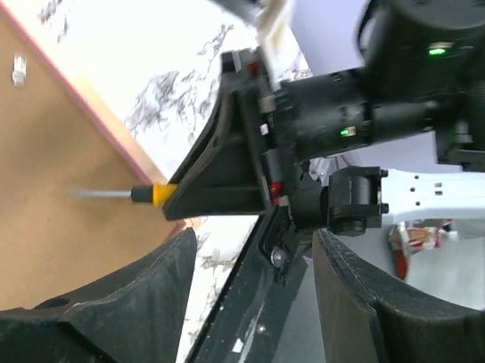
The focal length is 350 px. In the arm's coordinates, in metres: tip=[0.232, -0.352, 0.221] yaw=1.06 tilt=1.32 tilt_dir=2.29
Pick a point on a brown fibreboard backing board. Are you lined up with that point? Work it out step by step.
Brown fibreboard backing board: at (52, 241)
Going straight down, the gripper lands at: (62, 263)
Offset right in the image: about -0.010 m
Offset up in the image: about 0.015 m
Image right, in the arm's axes = (cos(yaw), sin(yaw)) = (cos(1.06), sin(1.06)) = (0.489, 0.872)
Image up, in the arm's axes = (-sin(yaw), cos(yaw)) = (-0.872, 0.489)
Move = offset right * image right + offset up * image up = -0.010 * (0.489, 0.872) + 0.015 * (-0.872, 0.489) = (-0.018, -0.001) m
Target = tip + move = (0.232, -0.352) + (-0.018, -0.001) = (0.214, -0.353) m
Length of the move = sqrt((-0.018)^2 + (-0.001)^2) = 0.018 m
Lined up (within 0.02 m)? 0.018 < 0.02, so yes
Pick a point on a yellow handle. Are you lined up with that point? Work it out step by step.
Yellow handle: at (163, 192)
Going straight down, the gripper lands at: (62, 263)
Offset right in the image: about 0.034 m
Offset up in the image: about 0.051 m
Image right, in the arm's axes = (cos(yaw), sin(yaw)) = (cos(1.06), sin(1.06)) = (0.489, 0.872)
Image up, in the arm's axes = (-sin(yaw), cos(yaw)) = (-0.872, 0.489)
Move = offset right * image right + offset up * image up = 0.034 * (0.489, 0.872) + 0.051 * (-0.872, 0.489) = (-0.028, 0.055) m
Target = tip + move = (0.232, -0.352) + (-0.028, 0.055) = (0.204, -0.297) m
Length of the move = sqrt((-0.028)^2 + 0.055^2) = 0.062 m
Lined up (within 0.02 m)? 0.062 >= 0.02, so no
